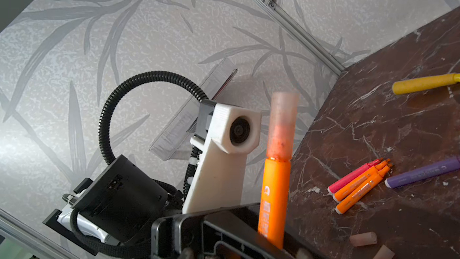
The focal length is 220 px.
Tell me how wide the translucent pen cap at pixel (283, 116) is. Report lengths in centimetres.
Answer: 1.4 cm
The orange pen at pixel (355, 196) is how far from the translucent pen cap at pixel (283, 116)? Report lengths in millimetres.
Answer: 352 mm
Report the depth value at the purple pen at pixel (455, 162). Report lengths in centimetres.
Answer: 28.6 cm
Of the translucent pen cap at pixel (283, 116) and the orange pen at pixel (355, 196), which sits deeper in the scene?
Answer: the orange pen
